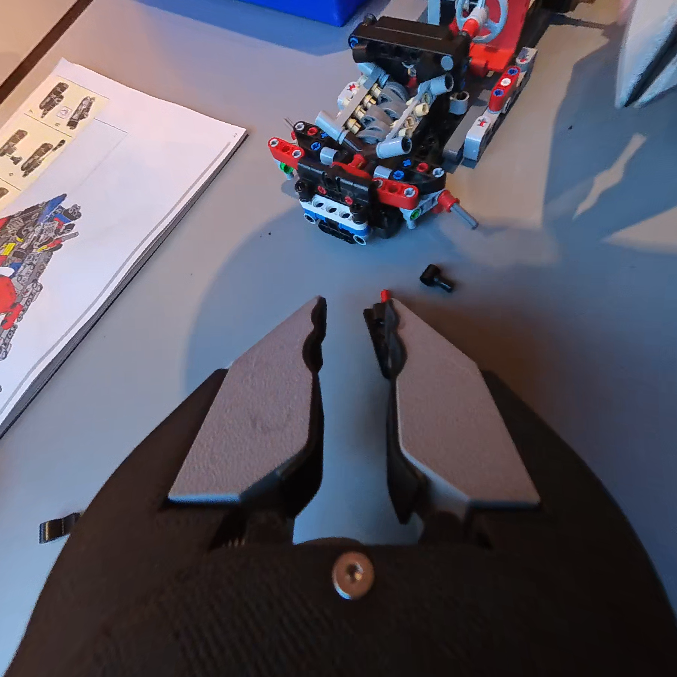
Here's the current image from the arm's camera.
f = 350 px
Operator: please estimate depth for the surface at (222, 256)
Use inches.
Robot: 7.9 in
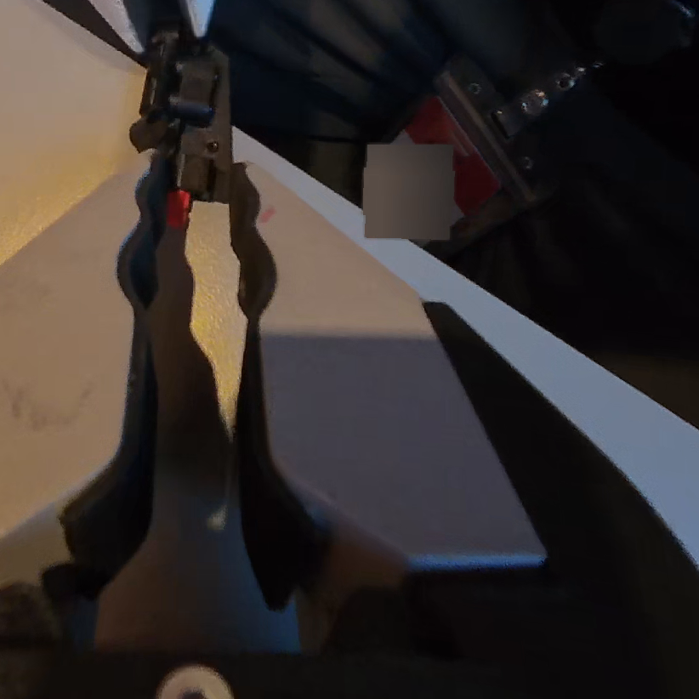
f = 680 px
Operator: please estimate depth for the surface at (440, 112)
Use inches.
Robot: 11.7 in
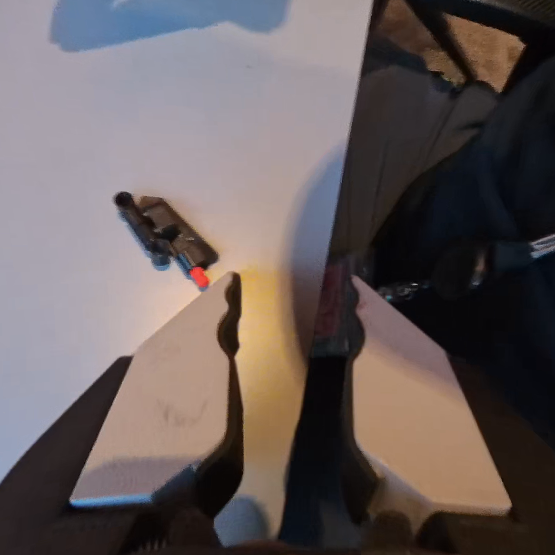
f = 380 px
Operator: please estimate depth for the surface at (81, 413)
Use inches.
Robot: 3.1 in
